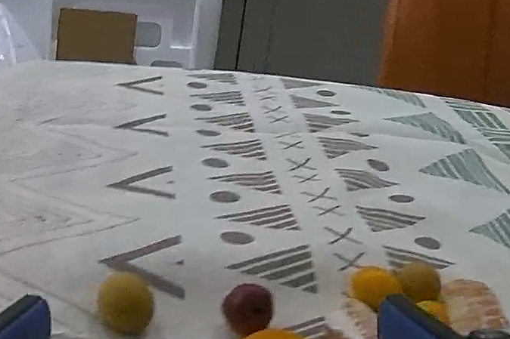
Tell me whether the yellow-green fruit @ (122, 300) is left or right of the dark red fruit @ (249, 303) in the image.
Left.
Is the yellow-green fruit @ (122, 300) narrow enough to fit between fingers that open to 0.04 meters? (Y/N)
Y.
